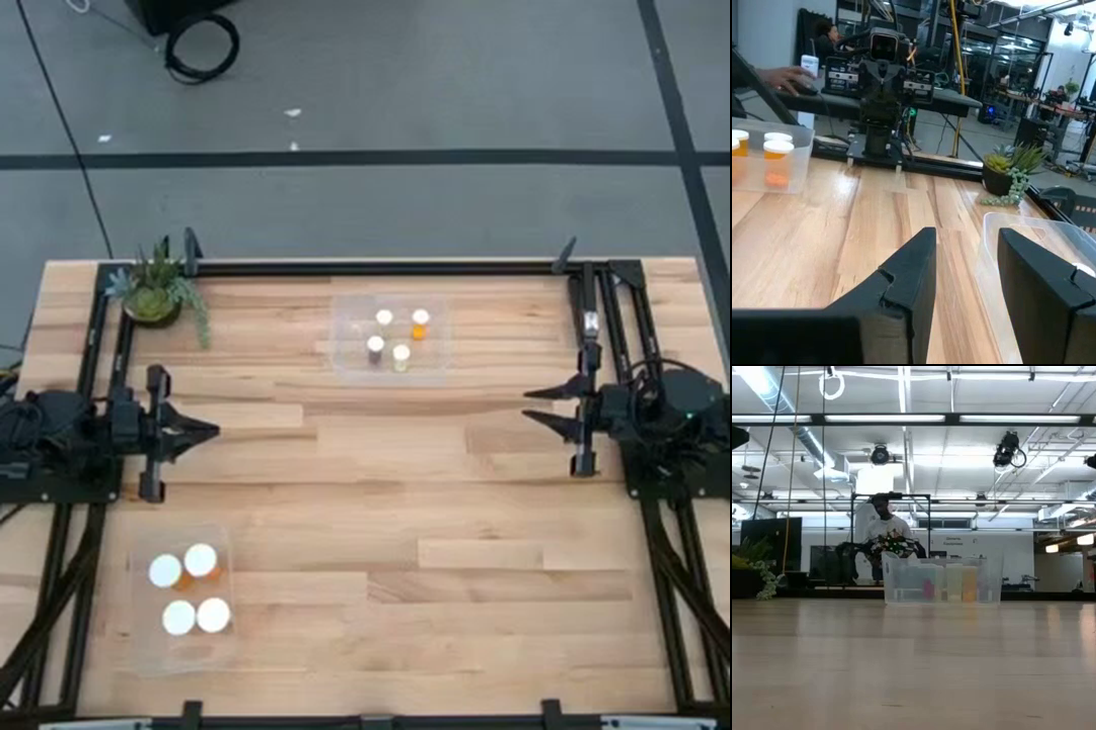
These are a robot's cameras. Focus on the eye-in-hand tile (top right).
> depth from camera for pixel (1055, 336)
[A] 0.04 m
[B] 0.06 m
B
> Looking at this photo, what's the depth of pixel (787, 31)?
[A] 4.74 m
[B] 2.39 m
A
> Looking at this photo, would you say pixel (1020, 53) is nearer to the camera than the table at pixel (841, 243)?
[A] No
[B] Yes
A
